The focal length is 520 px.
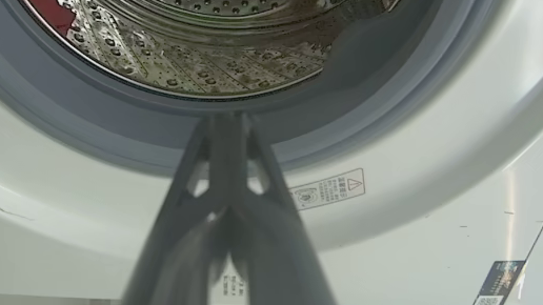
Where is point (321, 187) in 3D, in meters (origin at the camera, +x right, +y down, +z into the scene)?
(0.036, 0.025, 0.390)

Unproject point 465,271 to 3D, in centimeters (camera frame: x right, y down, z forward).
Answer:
(15.1, 9.2, 42.4)

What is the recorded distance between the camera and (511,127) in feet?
1.12

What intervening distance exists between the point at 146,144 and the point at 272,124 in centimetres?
9.1

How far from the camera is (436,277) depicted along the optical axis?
1.399 feet

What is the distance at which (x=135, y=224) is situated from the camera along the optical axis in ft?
1.34

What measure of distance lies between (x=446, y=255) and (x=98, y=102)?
0.28 metres

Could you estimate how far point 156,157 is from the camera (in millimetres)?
368

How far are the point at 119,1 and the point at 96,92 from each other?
0.34 m

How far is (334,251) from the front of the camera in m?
0.41

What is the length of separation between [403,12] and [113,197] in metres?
0.25

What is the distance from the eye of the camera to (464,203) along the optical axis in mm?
373

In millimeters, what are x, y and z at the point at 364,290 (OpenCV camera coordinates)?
(74, 110, 436)

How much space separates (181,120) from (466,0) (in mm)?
215

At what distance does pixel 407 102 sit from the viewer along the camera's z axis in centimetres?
33.8

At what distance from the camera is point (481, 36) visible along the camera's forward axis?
309 mm

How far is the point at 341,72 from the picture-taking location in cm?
37.7

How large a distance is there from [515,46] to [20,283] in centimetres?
41.6
